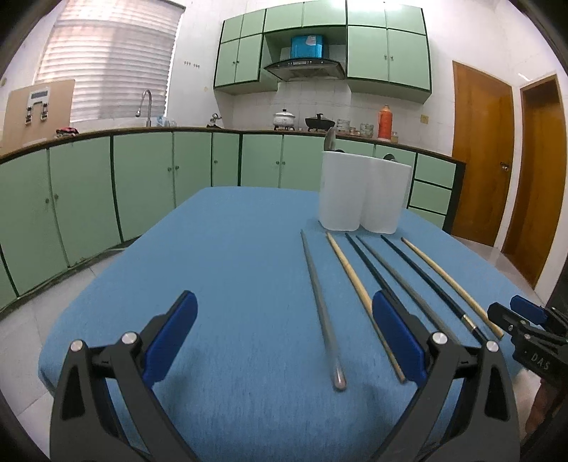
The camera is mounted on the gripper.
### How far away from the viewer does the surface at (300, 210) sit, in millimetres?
430

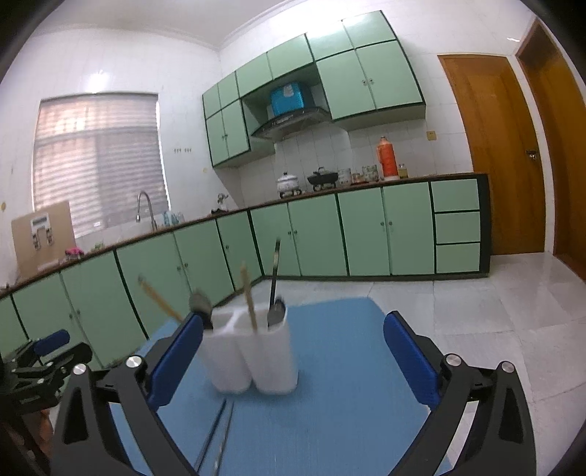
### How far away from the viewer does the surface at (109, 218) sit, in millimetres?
1484

